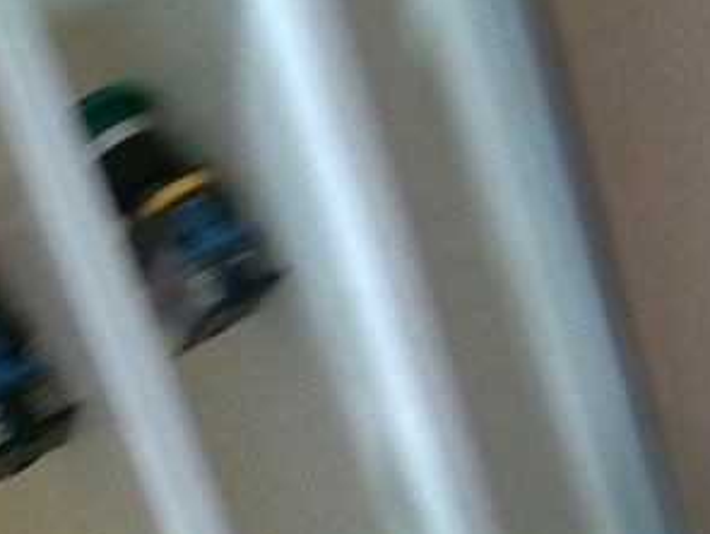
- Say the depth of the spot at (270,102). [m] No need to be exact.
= 0.24
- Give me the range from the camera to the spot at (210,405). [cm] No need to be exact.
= 32
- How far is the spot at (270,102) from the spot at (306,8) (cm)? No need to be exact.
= 3
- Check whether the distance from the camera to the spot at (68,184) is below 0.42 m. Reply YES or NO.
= YES
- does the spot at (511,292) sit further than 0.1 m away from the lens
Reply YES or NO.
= YES
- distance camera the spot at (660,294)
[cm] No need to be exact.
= 29
